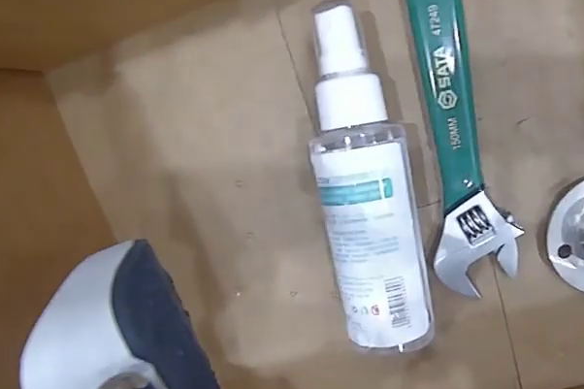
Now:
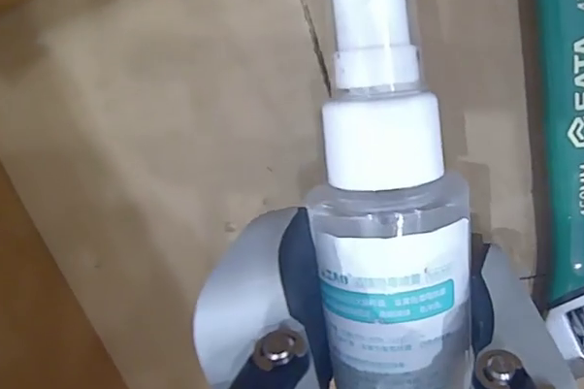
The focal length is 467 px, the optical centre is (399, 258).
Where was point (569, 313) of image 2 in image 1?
[458, 218]
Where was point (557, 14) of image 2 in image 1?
[422, 38]
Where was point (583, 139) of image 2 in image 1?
[447, 104]
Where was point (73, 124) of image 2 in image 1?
[132, 124]
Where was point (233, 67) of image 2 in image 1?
[243, 81]
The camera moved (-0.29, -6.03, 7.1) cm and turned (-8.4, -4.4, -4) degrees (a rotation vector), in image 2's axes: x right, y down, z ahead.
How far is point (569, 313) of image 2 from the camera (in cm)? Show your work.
In image 1: (458, 218)
Lens distortion: small
Without the rotation = (458, 218) rotated by (8.4, 4.4, 4) degrees = (502, 152)
Shift in y = 152 - 313 = -161 px
Pixels from centre = 152 - 258 = -106 px
Depth = (focal length * move down - pixels from centre * move ahead) / shift = (467 * (-6.03) - (-106) * 7.1) / (-161) = (-2816.01 - (-752.6)) / (-161) = -2063.41 / (-161) = 12.8 cm
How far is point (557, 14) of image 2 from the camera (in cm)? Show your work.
In image 1: (422, 38)
Lens distortion: small
Without the rotation = (422, 38) rotated by (8.4, 4.4, 4) degrees = (481, -51)
Shift in x = 481 - 557 = -76 px
Pixels from centre = 481 - 399 = 82 px
Depth = (focal length * move right - pixels from centre * move ahead) / shift = (467 * (-0.29) - 82 * 7.1) / (-76) = (-135.43 - 582.2) / (-76) = -717.63 / (-76) = 9.4 cm
